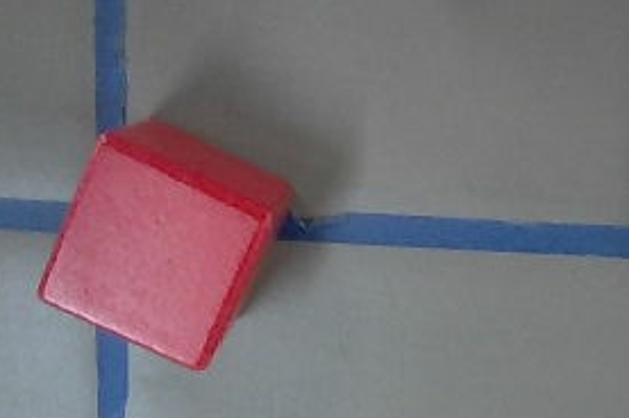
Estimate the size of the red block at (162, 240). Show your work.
True span ≈ 5.9 cm
Edge pixels: (118, 336), (207, 146)
Span in pixels = sqrt((207 - 118)^2 + (336 - 146)^2) = 210 px
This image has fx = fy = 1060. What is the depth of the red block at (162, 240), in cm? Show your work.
Distance = focal length * true span / span in pixels = 1060 * 5.9 / 210 = 29.8 cm
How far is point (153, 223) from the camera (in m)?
0.275
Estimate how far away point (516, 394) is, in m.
0.336
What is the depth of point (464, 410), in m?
0.338
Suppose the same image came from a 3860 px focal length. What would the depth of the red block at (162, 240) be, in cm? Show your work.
Distance = focal length * true span / span in pixels = 3860 * 5.9 / 210 = 108.4 cm
